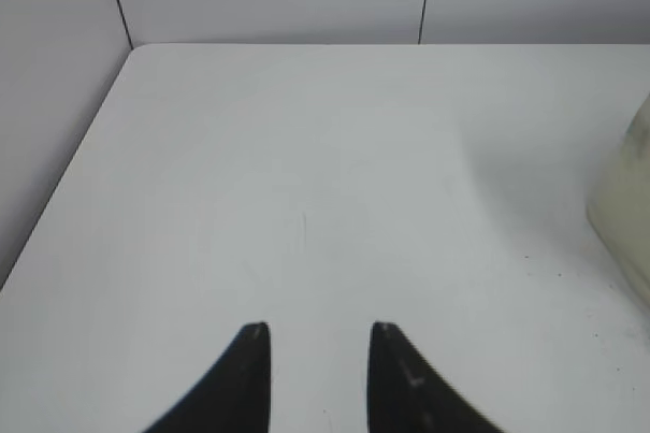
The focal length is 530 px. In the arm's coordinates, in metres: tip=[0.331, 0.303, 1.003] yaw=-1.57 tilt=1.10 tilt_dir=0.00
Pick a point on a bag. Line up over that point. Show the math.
Bag: at (623, 210)
Where the gripper would land: below the image
Gap right in the image: about 0.242 m
Gap up in the image: about 0.226 m
Image right, in the arm's axes = (cos(yaw), sin(yaw)) = (cos(-1.57), sin(-1.57)) = (0.001, -1.000)
Image up, in the arm's axes = (-sin(yaw), cos(yaw)) = (1.000, 0.001)
Move = gap right * image right + gap up * image up = 0.242 * (0.001, -1.000) + 0.226 * (1.000, 0.001) = (0.226, -0.242) m
New position = tip + move = (0.331, 0.303) + (0.226, -0.242) = (0.557, 0.061) m
Length of the move = sqrt(0.226^2 + (-0.242)^2) = 0.331 m
Already lined up (within 0.02 m)? 0.331 >= 0.02, so no
